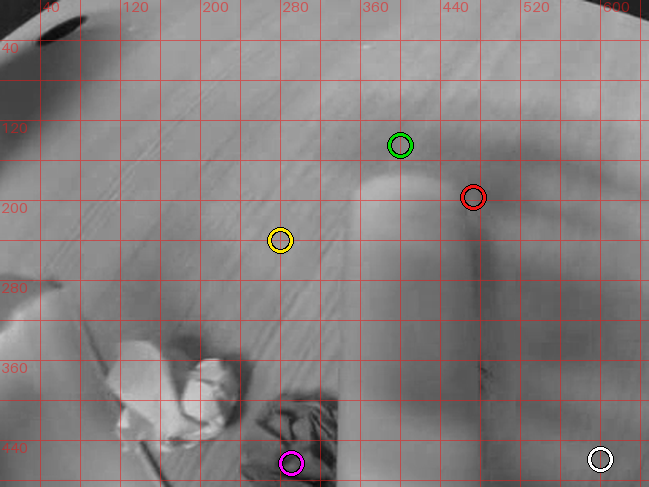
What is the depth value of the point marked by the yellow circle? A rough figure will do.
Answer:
21 cm
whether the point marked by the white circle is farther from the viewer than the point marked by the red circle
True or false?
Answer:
false
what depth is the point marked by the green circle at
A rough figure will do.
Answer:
23 cm
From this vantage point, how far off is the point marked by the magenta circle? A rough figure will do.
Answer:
15 cm
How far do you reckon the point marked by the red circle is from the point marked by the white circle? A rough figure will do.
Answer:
13 cm
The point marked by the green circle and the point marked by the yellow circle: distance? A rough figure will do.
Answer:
7 cm
